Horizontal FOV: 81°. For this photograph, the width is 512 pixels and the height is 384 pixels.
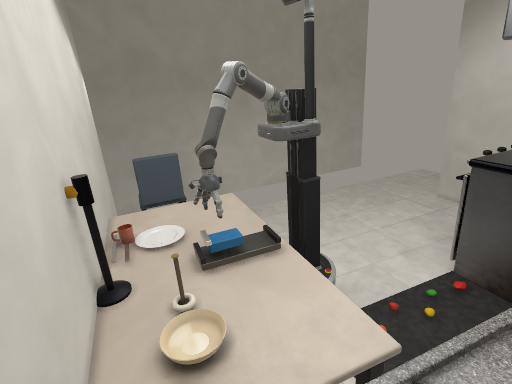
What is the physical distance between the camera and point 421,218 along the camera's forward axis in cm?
322.3

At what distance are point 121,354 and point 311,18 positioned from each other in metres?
1.603

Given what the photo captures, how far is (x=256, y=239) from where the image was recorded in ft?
4.763

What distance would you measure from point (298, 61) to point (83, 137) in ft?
11.300

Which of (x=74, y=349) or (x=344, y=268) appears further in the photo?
(x=344, y=268)

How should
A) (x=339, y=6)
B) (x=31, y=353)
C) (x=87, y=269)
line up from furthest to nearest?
1. (x=339, y=6)
2. (x=87, y=269)
3. (x=31, y=353)

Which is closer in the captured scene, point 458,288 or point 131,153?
point 458,288

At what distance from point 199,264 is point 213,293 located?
226mm

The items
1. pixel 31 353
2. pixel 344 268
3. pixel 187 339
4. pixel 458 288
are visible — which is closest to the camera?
pixel 31 353

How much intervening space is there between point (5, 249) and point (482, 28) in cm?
399.1

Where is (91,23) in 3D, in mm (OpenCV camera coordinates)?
(-1777, -1820, 3228)

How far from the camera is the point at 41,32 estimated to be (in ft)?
3.777

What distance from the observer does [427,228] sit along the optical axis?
300.8 cm

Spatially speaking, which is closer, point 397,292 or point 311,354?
point 311,354

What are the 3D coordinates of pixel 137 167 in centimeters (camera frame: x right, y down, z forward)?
(-105.6, -21.8, 266.3)

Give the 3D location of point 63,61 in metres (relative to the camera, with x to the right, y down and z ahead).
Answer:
(-0.963, -0.653, 1.494)

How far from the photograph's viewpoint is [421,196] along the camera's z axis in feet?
12.449

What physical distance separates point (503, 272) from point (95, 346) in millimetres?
2373

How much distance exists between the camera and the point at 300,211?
1911mm

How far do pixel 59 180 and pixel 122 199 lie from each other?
310.4cm

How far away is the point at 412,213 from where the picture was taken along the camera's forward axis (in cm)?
335.4

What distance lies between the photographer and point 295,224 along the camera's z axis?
2013 mm

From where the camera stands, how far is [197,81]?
3.816 meters
